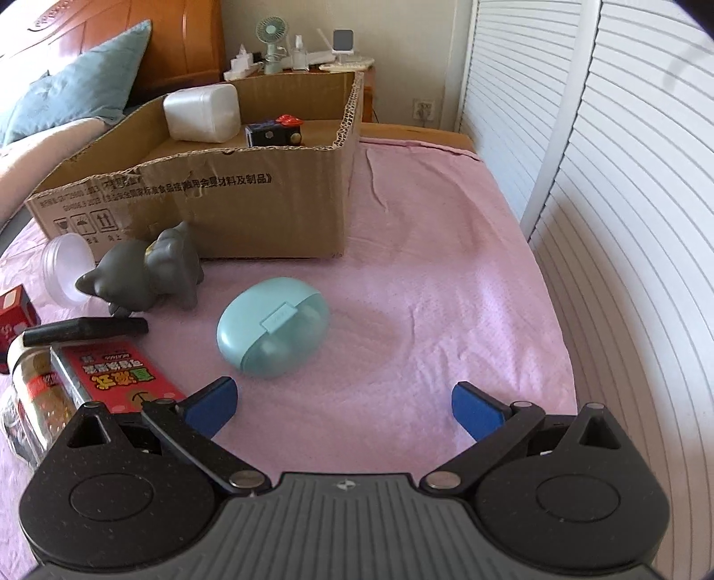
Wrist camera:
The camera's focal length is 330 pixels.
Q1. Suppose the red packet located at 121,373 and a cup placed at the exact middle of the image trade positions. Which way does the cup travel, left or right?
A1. left

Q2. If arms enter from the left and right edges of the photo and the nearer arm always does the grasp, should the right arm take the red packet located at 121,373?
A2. no

